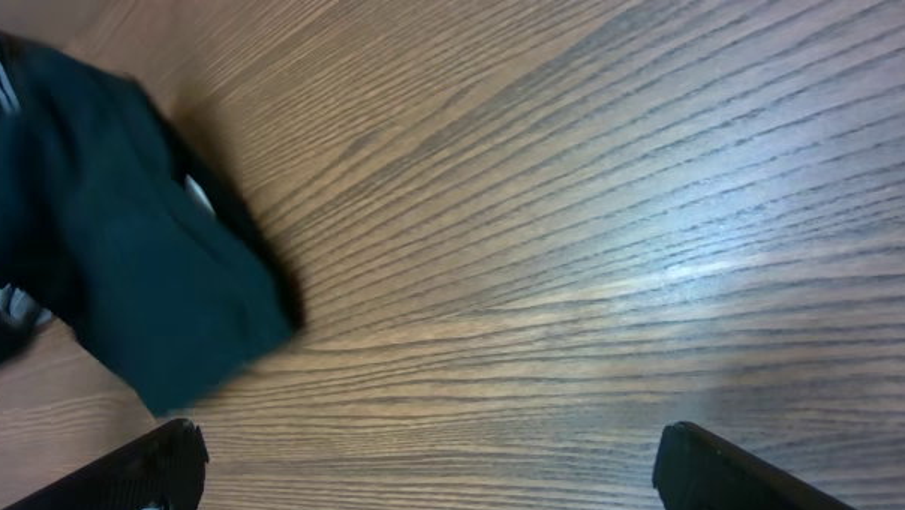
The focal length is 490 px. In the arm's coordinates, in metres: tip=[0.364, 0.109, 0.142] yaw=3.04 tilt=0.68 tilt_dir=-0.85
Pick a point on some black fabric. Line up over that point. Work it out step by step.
Black fabric: at (86, 230)
Where the gripper would land: (597, 349)
Error right in the image ≈ -0.332 m
Error up in the image ≈ 0.063 m
Image right, in the arm's axes = (cos(yaw), sin(yaw)) = (cos(3.04), sin(3.04)) = (-0.995, 0.101)
Image up, in the arm's axes = (-sin(yaw), cos(yaw)) = (-0.101, -0.995)
Move = error right × image right + error up × image up = -0.332 × (-0.995, 0.101) + 0.063 × (-0.101, -0.995) = (0.324, -0.096) m
Target = tip + move = (0.364, 0.109) + (0.324, -0.096) = (0.688, 0.013) m
Distance to move = √(0.324² + (-0.096)²) = 0.338 m
Lined up already (within 0.02 m)? 0.338 ≥ 0.02, so no
